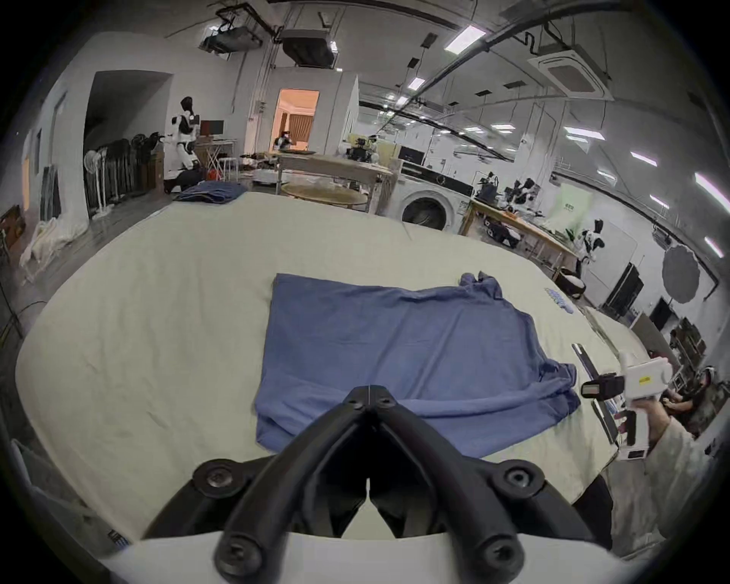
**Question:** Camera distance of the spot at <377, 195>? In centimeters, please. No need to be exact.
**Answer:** ~170 centimeters

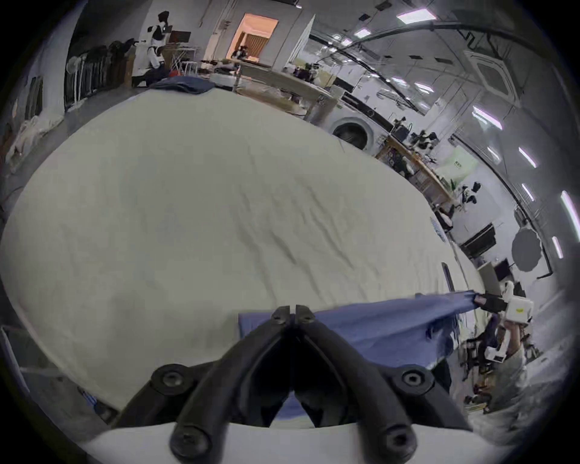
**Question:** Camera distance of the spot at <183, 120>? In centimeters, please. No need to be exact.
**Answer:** ~37 centimeters

